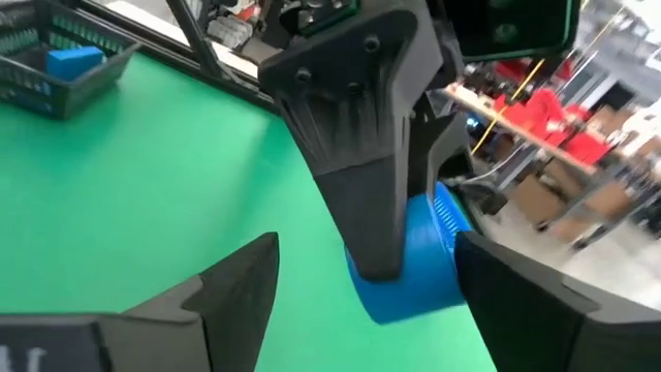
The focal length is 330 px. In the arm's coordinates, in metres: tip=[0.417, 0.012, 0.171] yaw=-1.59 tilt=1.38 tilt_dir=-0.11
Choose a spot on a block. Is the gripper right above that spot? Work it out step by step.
Block: pixel (417, 258)
Where the gripper would land: (364, 242)
Error right in the image ~ 0.015 m
Error up in the image ~ -0.007 m
Image right, in the arm's axes = (cos(yaw), sin(yaw)) = (cos(-1.59), sin(-1.59)) = (-0.019, -1.000)
Image up, in the arm's axes = (-sin(yaw), cos(yaw)) = (1.000, -0.019)
Move = error right * image right + error up * image up = 0.015 * (-0.019, -1.000) + (-0.007) * (1.000, -0.019) = (-0.007, -0.015) m
New position = tip + move = (0.417, 0.012) + (-0.007, -0.015) = (0.410, -0.003) m
Length of the move = sqrt((-0.007)**2 + (-0.015)**2) = 0.017 m
Lined up (within 0.02 m)? 0.017 < 0.02, so yes
